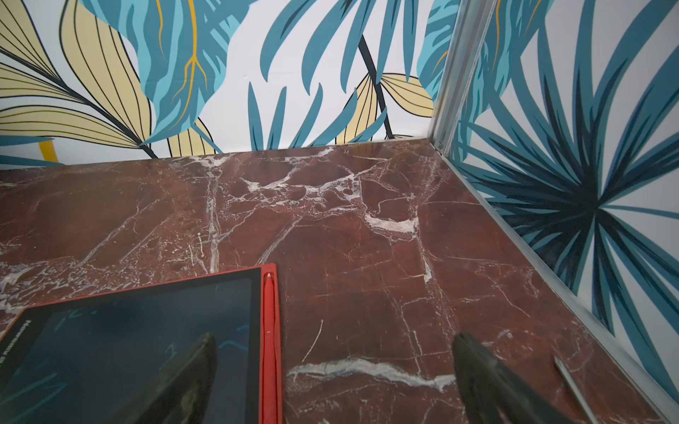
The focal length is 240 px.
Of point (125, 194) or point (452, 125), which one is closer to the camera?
point (125, 194)

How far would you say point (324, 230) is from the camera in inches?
11.21

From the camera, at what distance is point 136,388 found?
0.566 feet

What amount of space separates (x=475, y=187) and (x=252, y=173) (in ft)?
1.235

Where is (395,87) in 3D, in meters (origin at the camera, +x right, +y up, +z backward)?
(0.110, 0.202, -0.425)

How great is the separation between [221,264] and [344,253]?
131 mm

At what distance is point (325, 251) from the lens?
0.863 ft

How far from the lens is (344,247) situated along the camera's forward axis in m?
0.267

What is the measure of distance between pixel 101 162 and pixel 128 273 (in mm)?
288

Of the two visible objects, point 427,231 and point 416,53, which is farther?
point 416,53

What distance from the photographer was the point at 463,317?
0.696 feet

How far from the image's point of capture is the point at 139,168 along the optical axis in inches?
14.90

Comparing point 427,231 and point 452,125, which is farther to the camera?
point 452,125

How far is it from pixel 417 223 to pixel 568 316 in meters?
0.152

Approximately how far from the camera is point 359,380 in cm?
17.9

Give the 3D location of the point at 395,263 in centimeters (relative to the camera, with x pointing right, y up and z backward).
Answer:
(6.6, -5.4, -25.2)

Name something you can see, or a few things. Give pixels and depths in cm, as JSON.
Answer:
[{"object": "grey rod", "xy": [574, 389], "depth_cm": 17.2}, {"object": "red stylus", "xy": [268, 330], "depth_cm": 20.1}]

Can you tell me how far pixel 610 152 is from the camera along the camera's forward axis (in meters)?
0.229
